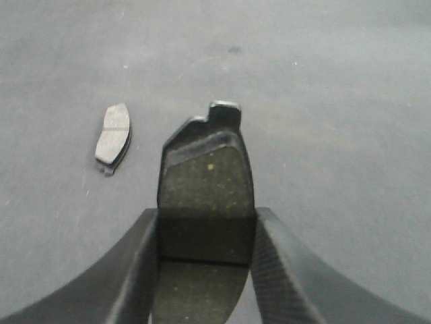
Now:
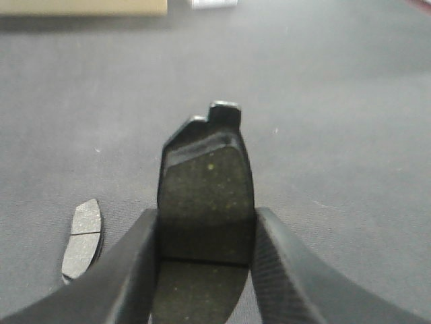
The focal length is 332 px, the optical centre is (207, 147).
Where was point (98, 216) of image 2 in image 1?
[127, 117]
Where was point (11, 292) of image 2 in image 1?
[50, 170]
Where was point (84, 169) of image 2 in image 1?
[113, 81]
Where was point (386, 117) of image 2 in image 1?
[403, 61]
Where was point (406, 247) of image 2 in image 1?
[406, 167]
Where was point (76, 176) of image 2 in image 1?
[106, 86]
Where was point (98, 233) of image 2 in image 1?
[127, 130]
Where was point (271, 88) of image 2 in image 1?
[294, 26]
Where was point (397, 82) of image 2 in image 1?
[419, 31]
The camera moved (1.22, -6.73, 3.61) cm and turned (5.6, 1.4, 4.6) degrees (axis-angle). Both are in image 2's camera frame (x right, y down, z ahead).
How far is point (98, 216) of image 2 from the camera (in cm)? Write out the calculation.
Same point in image 1: (127, 117)
Lens distortion: small
Without the rotation = (127, 117) rotated by (-5.6, -1.4, -4.6) degrees = (118, 156)
Parallax in y = 156 - 216 = -60 px
Pixels from centre = 156 - 147 = 9 px
Depth = (focal length * move down - pixels from centre * move ahead) / parallax = (332 * (-6.73) - 9 * 3.61) / (-60) = (-2234.36 - 32.49) / (-60) = -2266.85 / (-60) = 37.8 cm
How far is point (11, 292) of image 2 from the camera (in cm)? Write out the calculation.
Same point in image 1: (50, 170)
Lens distortion: small
Without the rotation = (50, 170) rotated by (-5.6, -1.4, -4.6) degrees = (41, 217)
Parallax in y = 217 - 292 = -75 px
Pixels from centre = 217 - 147 = 70 px
Depth = (focal length * move down - pixels from centre * move ahead) / parallax = (332 * (-6.73) - 70 * 3.61) / (-75) = (-2234.36 - 252.7) / (-75) = -2487.06 / (-75) = 33.2 cm
